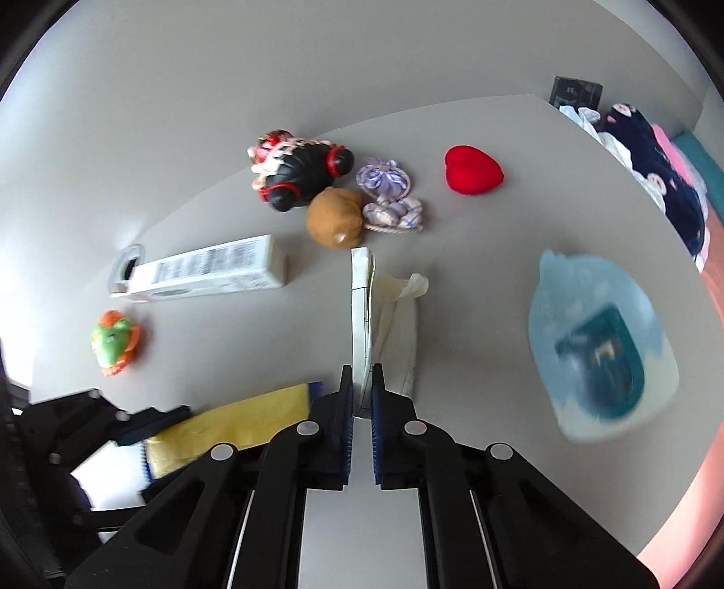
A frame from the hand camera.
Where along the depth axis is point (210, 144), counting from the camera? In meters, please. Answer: Roughly 0.200 m from the viewpoint.
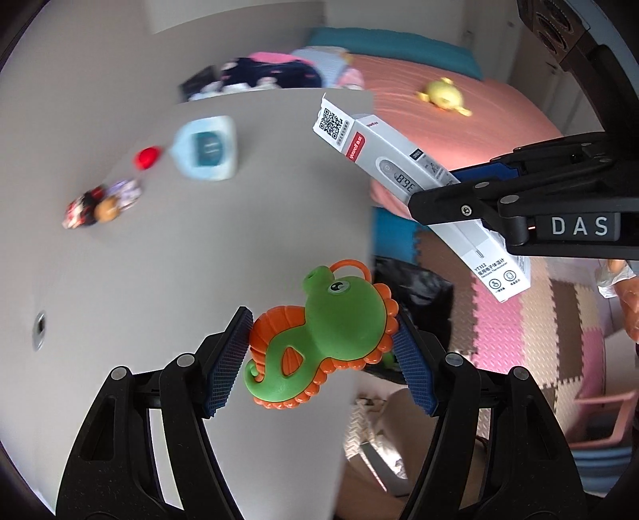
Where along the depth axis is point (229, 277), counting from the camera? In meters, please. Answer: Roughly 0.214 m from the viewpoint.
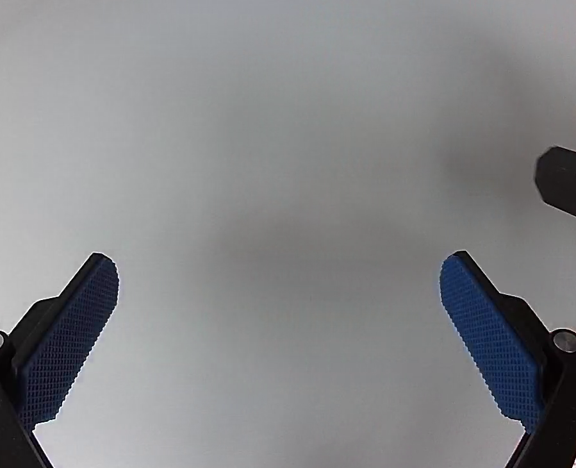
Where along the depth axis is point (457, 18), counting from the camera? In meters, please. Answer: Roughly 0.271 m from the viewpoint.
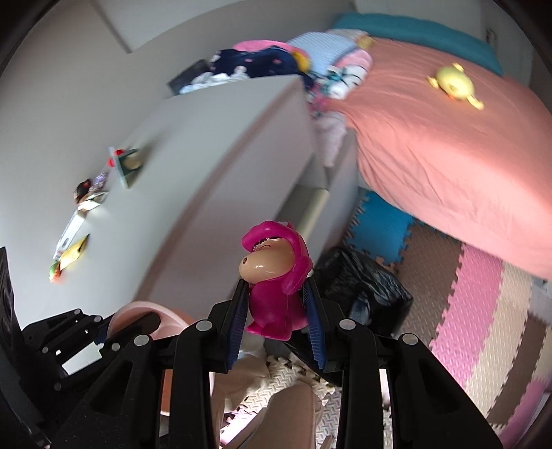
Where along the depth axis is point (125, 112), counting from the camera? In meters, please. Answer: Roughly 0.431 m from the viewpoint.
